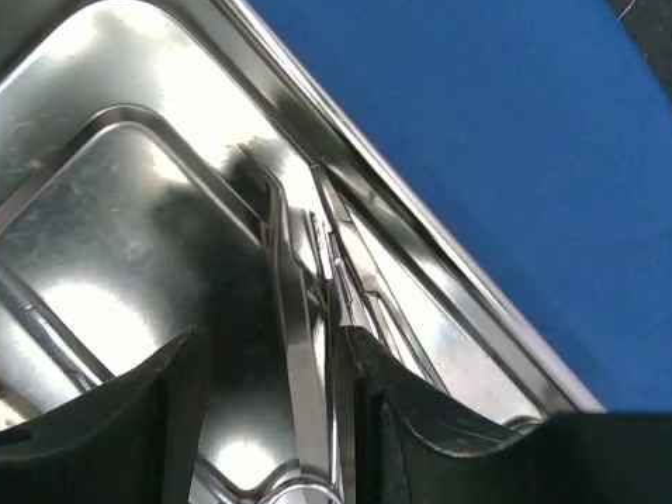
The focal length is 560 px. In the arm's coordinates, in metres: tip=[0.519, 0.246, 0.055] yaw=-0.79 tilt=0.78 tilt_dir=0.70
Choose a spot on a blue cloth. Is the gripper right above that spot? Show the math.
Blue cloth: at (473, 49)
Spot straight below the gripper: (265, 317)
Gap right in the image ≈ 0.063 m
Gap up in the image ≈ 0.083 m
Image right, in the arm's axes = (cos(yaw), sin(yaw)) = (cos(-0.79), sin(-0.79)) = (0.704, -0.710)
Image up, in the arm's axes = (-sin(yaw), cos(yaw)) = (0.710, 0.704)
Move = gap right × image right + gap up × image up = 0.063 × (0.704, -0.710) + 0.083 × (0.710, 0.704) = (0.103, 0.014) m
New position = tip + move = (0.519, 0.246) + (0.103, 0.014) = (0.622, 0.260) m
Length of the move = √(0.103² + 0.014²) = 0.104 m
Lined up (within 0.02 m)? 0.104 ≥ 0.02, so no
